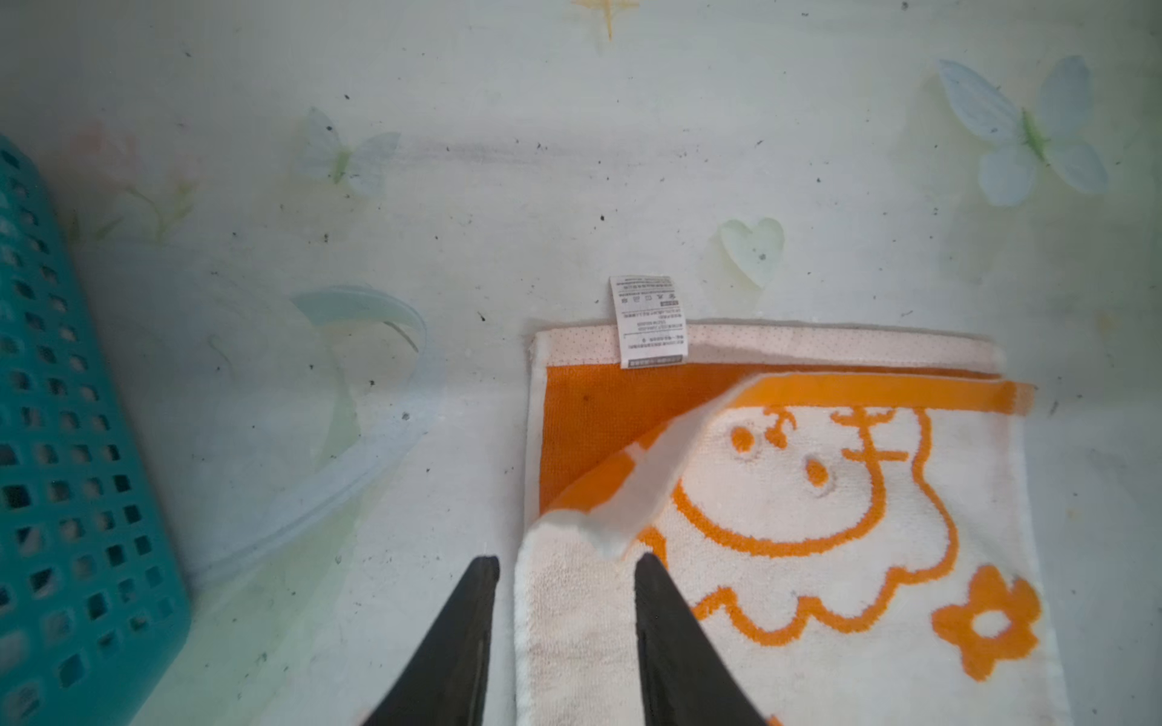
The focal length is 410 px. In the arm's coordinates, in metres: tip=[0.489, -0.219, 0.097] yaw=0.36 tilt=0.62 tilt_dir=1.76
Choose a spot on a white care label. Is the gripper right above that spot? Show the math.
White care label: pixel (651, 321)
Spot straight below the gripper: (539, 507)
Gap right in the picture: about 0.052 m
Gap up in the picture: about 0.076 m
Picture right, in the arm's axes = (cos(yaw), sin(yaw)) = (cos(0.36), sin(0.36)) = (0.936, 0.352)
Picture up, in the arm's axes = (-sin(yaw), cos(yaw)) = (-0.352, 0.936)
Move = gap right * picture right + gap up * picture up = 0.052 * (0.936, 0.352) + 0.076 * (-0.352, 0.936) = (0.022, 0.089) m
Goal = tip + move = (0.489, -0.219) + (0.022, 0.089) = (0.511, -0.130) m
Distance to move = sqrt(0.022^2 + 0.089^2) = 0.092 m
Lined up (within 0.02 m)? 0.092 >= 0.02, so no
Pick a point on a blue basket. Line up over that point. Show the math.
Blue basket: pixel (94, 606)
Spot straight below the gripper: (539, 507)
Gap right in the picture: about -0.129 m
Gap up in the picture: about -0.012 m
Picture right, in the arm's axes = (cos(yaw), sin(yaw)) = (cos(0.36), sin(0.36)) = (0.936, 0.352)
Picture up, in the arm's axes = (-sin(yaw), cos(yaw)) = (-0.352, 0.936)
Move = gap right * picture right + gap up * picture up = -0.129 * (0.936, 0.352) + (-0.012) * (-0.352, 0.936) = (-0.117, -0.057) m
Goal = tip + move = (0.489, -0.219) + (-0.117, -0.057) = (0.372, -0.276) m
Distance to move = sqrt((-0.117)^2 + (-0.057)^2) = 0.130 m
Lined up to begin with (within 0.02 m)? 0.130 >= 0.02, so no
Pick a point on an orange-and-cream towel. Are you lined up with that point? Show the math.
Orange-and-cream towel: pixel (808, 464)
Spot straight below the gripper: (539, 507)
Gap right in the picture: about 0.127 m
Gap up in the picture: about 0.014 m
Picture right, in the arm's axes = (cos(yaw), sin(yaw)) = (cos(0.36), sin(0.36)) = (0.936, 0.352)
Picture up, in the arm's axes = (-sin(yaw), cos(yaw)) = (-0.352, 0.936)
Move = gap right * picture right + gap up * picture up = 0.127 * (0.936, 0.352) + 0.014 * (-0.352, 0.936) = (0.114, 0.058) m
Goal = tip + move = (0.489, -0.219) + (0.114, 0.058) = (0.603, -0.161) m
Distance to move = sqrt(0.114^2 + 0.058^2) = 0.128 m
Lined up (within 0.02 m)? 0.128 >= 0.02, so no
